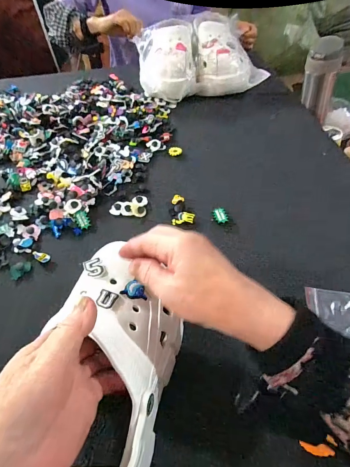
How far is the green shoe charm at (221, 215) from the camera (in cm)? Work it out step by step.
Edge pixels: (220, 207), (220, 225)
Physical size: about 2.7 cm
Size in pixels = 225 - 207 = 18 px
Focal length: about 300 px
Depth = focal length * physical size / size in pixels = 300 * 2.7 / 18 = 45.0 cm
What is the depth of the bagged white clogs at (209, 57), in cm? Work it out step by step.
Edge pixels: (144, 94), (269, 72)
Physical size: about 30.3 cm
Size in pixels = sqrt((269 - 144)^2 + (94 - 72)^2) = 127 px
Depth = focal length * physical size / size in pixels = 300 * 30.3 / 127 = 71.6 cm
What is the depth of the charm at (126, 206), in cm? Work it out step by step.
Edge pixels: (109, 209), (146, 212)
Physical size: about 5.9 cm
Size in pixels = sqrt((146 - 109)^2 + (212 - 209)^2) = 37 px
Depth = focal length * physical size / size in pixels = 300 * 5.9 / 37 = 47.8 cm
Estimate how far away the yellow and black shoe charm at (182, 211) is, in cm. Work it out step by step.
Edge pixels: (179, 195), (179, 226)
Physical size: about 4.8 cm
Size in pixels = 226 - 195 = 31 px
Depth = focal length * physical size / size in pixels = 300 * 4.8 / 31 = 46.5 cm
